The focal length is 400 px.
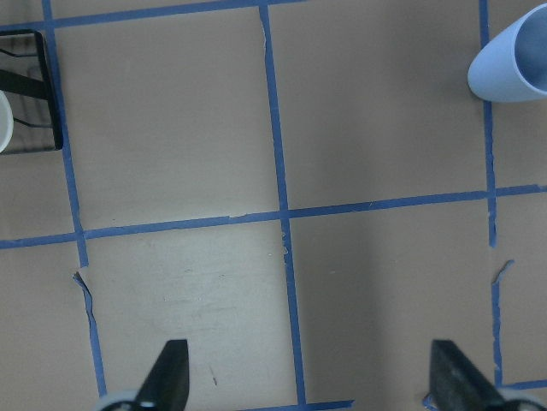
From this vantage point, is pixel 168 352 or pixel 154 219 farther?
pixel 154 219

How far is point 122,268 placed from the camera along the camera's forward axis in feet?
1.528

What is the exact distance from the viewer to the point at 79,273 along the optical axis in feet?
1.529

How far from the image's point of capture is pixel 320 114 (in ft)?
1.468

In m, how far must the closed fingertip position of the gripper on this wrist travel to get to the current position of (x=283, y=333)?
0.327

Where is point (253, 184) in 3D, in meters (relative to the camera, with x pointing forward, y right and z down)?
(0.456, -0.026, -0.026)

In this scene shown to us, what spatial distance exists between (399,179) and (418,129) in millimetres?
59

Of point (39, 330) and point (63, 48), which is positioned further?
point (39, 330)

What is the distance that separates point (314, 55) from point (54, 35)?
0.291 metres

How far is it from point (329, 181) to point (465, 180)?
156 millimetres

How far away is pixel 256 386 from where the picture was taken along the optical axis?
1.576 ft

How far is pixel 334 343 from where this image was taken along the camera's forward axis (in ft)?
1.558

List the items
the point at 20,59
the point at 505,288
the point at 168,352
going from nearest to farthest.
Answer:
the point at 168,352, the point at 20,59, the point at 505,288

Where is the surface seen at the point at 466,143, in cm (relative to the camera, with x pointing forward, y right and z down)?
(45.1, 21.6, -7.2)

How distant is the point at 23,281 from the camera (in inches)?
18.39

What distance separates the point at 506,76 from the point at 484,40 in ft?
0.350

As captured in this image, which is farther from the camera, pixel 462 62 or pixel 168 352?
pixel 462 62

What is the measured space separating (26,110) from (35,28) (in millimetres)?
90

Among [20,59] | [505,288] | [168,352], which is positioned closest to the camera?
[168,352]

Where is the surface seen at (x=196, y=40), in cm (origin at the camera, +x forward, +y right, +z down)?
(44.0, -8.8, -18.4)

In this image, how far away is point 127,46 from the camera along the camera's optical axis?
1.444 feet

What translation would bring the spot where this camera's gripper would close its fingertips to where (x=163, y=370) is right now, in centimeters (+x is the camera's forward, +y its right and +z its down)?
(-3.8, -4.7, -0.7)

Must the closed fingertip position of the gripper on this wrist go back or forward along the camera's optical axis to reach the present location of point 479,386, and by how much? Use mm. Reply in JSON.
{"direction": "back", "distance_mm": 47}

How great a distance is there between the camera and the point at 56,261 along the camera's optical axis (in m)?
0.465

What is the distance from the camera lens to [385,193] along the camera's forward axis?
456 millimetres

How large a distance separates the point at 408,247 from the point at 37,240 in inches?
17.10

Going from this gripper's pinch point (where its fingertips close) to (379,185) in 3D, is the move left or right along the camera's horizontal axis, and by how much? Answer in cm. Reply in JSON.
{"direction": "right", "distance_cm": 10.6}
